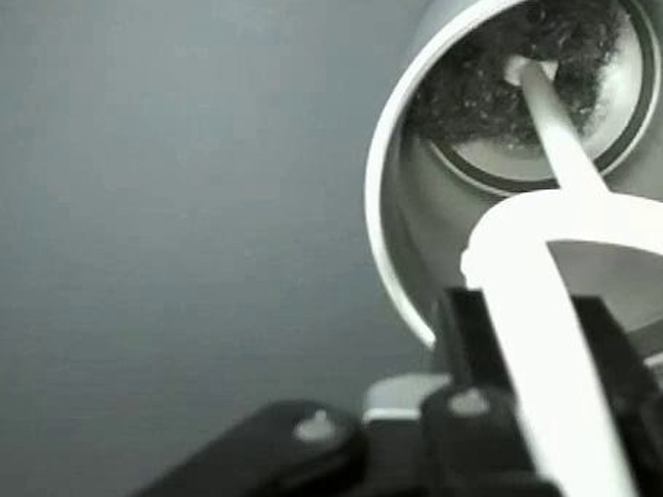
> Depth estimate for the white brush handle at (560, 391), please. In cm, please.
around 13.9 centimetres
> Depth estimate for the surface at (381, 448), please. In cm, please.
around 12.7 centimetres
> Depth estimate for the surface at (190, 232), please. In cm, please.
around 45.1 centimetres
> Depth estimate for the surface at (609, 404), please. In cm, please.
around 13.8 centimetres
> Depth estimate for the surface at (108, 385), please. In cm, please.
around 47.5 centimetres
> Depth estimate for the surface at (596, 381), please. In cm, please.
around 14.2 centimetres
